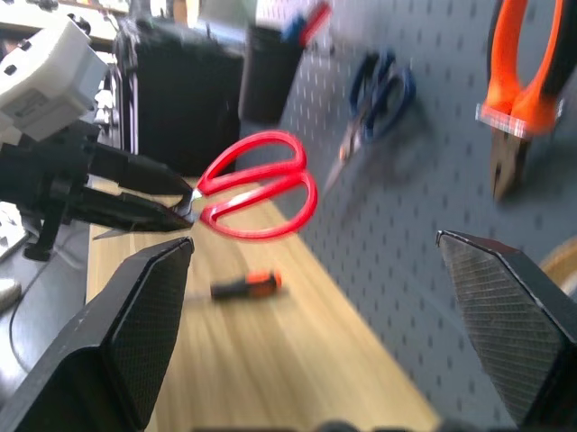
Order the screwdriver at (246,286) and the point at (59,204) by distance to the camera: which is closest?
The point at (59,204).
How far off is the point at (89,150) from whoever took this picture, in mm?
201 millimetres.
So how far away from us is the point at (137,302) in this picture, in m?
0.070 metres.
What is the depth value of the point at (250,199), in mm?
241 millimetres.
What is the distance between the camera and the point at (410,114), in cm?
32.6 centimetres.
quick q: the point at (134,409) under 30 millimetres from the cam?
No.
